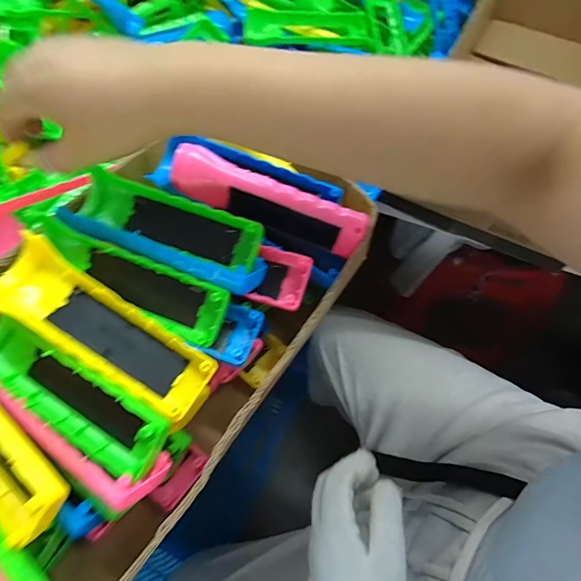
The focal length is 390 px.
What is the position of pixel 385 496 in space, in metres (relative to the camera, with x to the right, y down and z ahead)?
(0.075, 0.162, 0.310)

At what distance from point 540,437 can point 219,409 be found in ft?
1.128

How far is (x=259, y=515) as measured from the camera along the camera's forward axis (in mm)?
956

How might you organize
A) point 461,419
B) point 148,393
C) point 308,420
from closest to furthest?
point 148,393 → point 461,419 → point 308,420

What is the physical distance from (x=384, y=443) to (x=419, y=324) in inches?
16.34

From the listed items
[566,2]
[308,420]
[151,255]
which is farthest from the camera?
[308,420]

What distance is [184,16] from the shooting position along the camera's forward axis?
22.40 inches

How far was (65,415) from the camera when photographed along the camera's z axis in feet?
0.816

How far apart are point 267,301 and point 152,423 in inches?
4.38

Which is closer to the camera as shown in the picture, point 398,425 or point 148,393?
point 148,393

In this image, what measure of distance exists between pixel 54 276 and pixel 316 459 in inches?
36.96

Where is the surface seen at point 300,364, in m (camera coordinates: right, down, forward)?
(0.025, 0.189, 1.010)

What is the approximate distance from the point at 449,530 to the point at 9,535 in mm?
357

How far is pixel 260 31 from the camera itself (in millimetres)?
529

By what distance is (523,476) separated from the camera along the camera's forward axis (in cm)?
36.9

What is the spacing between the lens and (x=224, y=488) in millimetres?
951

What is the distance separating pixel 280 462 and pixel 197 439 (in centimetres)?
79.4

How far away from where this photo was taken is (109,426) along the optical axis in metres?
0.253

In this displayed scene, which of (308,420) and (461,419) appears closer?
(461,419)

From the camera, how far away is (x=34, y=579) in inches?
8.05

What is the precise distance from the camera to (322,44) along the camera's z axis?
524 millimetres

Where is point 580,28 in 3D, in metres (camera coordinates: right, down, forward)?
(0.418, -0.378, 0.567)
